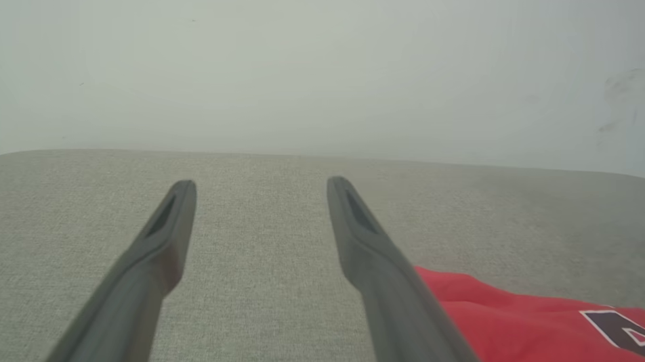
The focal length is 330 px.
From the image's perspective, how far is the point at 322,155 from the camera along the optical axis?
683 mm

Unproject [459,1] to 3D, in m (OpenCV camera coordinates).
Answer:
(0.230, -0.304, 0.573)

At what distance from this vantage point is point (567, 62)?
26.05 inches

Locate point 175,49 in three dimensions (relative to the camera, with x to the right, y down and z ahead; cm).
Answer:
(-25.5, -23.0, 53.8)

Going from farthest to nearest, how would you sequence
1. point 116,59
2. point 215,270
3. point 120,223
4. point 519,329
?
point 116,59 → point 120,223 → point 215,270 → point 519,329

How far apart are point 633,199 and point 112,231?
0.642m

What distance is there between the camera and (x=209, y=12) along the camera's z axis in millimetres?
517

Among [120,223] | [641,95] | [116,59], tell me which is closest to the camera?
[120,223]

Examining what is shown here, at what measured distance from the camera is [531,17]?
60.8cm

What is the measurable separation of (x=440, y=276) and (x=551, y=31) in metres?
0.580

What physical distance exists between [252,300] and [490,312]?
166 mm

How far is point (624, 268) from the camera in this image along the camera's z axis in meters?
0.348

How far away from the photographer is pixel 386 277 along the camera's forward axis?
7.3cm

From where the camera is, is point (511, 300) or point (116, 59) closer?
point (511, 300)

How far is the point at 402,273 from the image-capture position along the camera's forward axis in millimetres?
73

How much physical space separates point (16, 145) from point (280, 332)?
0.709 m

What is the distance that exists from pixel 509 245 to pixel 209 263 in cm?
28.9

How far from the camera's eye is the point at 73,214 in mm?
303

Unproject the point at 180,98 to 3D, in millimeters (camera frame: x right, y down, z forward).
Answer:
(-263, -154, 583)

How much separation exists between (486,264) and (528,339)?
106 millimetres

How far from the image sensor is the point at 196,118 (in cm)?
60.8

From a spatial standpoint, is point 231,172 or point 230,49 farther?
point 230,49

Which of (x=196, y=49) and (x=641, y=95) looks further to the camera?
(x=641, y=95)
